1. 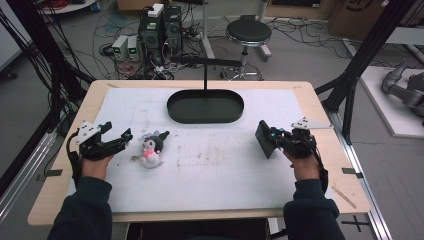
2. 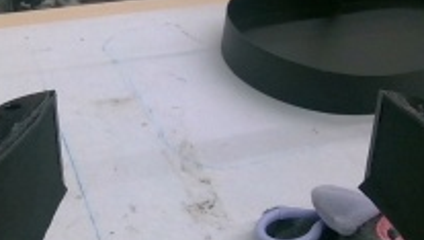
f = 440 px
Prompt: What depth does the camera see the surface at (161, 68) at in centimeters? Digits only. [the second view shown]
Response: 32.0

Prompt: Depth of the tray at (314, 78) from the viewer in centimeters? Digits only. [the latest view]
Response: 28.3

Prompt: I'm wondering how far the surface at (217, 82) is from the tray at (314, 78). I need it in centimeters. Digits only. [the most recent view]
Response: 6.6

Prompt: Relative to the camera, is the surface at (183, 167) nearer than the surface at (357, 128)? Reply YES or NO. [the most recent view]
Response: YES.

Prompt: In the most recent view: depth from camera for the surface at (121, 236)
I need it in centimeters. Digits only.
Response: 19.9

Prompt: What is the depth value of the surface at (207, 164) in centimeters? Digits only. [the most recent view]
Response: 24.4

